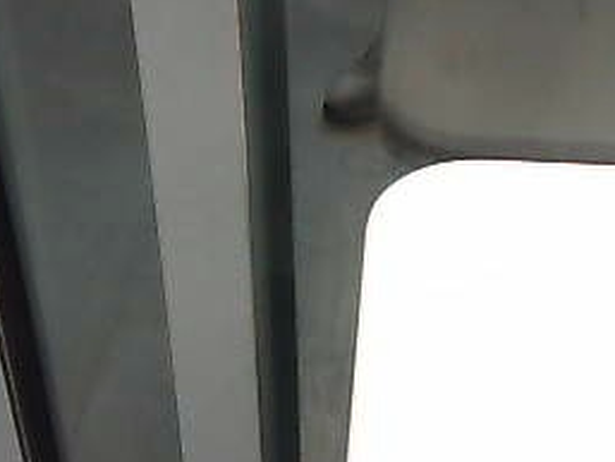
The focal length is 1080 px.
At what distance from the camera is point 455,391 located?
0.349 m

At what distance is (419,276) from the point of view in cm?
39.0

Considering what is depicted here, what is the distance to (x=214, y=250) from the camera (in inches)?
16.56

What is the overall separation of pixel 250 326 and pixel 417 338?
97 millimetres

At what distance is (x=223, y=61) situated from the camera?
0.372 metres

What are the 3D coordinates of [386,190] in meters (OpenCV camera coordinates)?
(0.033, -0.017, 0.456)

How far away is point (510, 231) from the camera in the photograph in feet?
1.344

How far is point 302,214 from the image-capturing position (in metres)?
0.470

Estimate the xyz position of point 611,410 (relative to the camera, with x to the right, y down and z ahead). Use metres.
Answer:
(0.096, 0.057, 0.342)

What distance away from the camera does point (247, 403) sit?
0.467 m

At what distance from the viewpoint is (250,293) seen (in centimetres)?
43.0

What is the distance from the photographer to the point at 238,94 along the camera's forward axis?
379mm

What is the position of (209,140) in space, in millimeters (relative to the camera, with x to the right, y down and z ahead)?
(-35, -32, 391)
